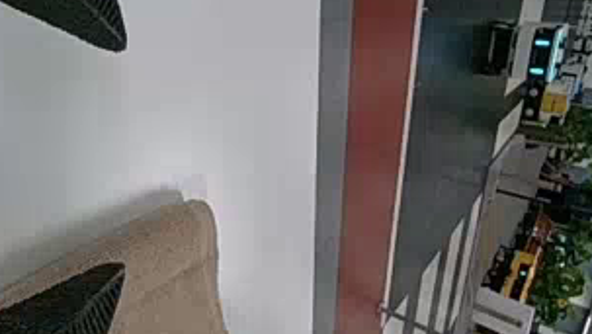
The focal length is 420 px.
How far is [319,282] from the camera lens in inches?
97.41

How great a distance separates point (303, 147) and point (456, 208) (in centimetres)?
469.9

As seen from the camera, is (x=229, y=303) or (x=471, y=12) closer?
(x=229, y=303)

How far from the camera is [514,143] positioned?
6.984 m

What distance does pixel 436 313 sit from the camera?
5103 mm

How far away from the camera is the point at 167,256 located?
0.317m

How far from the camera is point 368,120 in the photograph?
8.152ft

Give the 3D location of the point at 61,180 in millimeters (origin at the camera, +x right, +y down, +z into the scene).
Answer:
(-147, 9, 264)

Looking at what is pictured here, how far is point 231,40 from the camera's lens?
35.1cm

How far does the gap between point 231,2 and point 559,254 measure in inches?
417.72

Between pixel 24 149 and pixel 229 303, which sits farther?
pixel 229 303

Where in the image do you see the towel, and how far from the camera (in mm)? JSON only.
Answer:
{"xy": [172, 305], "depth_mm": 352}

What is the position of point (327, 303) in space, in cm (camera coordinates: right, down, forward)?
(19.2, 84.3, 262.9)

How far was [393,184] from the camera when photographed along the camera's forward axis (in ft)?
10.010

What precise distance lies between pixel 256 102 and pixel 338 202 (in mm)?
2064

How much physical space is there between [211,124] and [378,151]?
240.9cm

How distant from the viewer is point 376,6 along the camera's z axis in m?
2.239

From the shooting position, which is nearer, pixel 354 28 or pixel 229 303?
pixel 229 303
